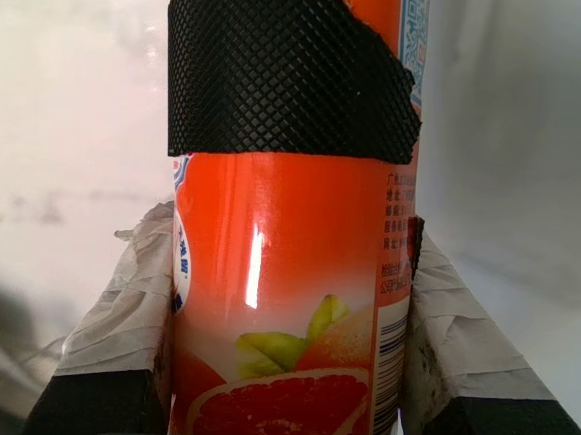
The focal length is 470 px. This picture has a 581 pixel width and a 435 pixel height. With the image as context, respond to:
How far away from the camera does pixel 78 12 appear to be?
0.359 metres

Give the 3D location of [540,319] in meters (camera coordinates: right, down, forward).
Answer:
(0.177, 0.074, 0.352)

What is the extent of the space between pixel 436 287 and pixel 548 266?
0.267 metres

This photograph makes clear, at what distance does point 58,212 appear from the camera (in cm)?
43.6

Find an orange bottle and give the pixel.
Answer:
[289, 262]

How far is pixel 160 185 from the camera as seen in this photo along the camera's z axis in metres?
0.399

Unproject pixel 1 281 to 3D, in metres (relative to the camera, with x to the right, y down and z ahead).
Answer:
(-0.327, 0.072, 0.491)

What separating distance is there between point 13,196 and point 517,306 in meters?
0.456

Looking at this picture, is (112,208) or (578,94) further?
(112,208)

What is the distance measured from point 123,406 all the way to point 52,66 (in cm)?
38.7

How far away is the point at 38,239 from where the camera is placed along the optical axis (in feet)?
1.495

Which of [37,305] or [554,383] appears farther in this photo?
[37,305]

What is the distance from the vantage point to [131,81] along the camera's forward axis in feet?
1.216

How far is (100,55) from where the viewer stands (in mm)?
367

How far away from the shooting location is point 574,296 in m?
0.341

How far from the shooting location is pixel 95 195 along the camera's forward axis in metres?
0.420

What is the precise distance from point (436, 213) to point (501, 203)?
4.1 cm

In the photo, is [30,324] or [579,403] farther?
[30,324]
